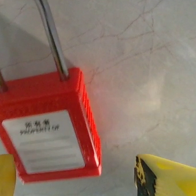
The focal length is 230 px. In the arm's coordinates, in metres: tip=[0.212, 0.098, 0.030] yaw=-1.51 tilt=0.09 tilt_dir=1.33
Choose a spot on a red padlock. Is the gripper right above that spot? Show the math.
Red padlock: pixel (45, 127)
Going straight down, the gripper lands at: (74, 161)
Error right in the image ≈ -0.011 m
Error up in the image ≈ 0.018 m
Image right, in the arm's axes = (cos(yaw), sin(yaw)) = (cos(-1.51), sin(-1.51)) = (0.061, -0.998)
Image up, in the arm's axes = (-sin(yaw), cos(yaw)) = (0.998, 0.061)
Move = error right * image right + error up * image up = -0.011 * (0.061, -0.998) + 0.018 * (0.998, 0.061) = (0.017, 0.012) m
New position = tip + move = (0.212, 0.098) + (0.017, 0.012) = (0.229, 0.110) m
Length of the move = sqrt(0.017^2 + 0.012^2) = 0.021 m
Lined up (within 0.02 m)? 0.021 >= 0.02, so no
